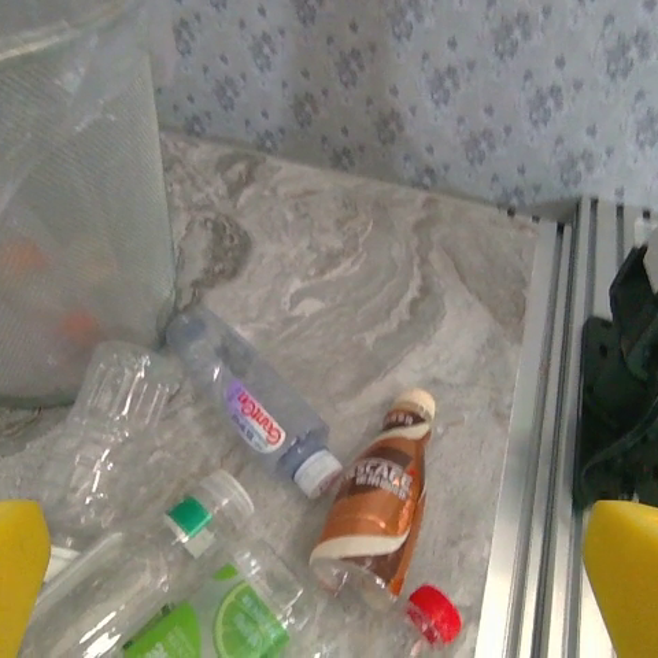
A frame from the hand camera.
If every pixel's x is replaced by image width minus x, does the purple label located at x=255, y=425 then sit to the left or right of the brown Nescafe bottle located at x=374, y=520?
Right.
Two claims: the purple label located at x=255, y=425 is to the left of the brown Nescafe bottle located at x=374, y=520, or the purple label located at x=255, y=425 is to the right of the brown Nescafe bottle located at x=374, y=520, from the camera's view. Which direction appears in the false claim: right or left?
Right.
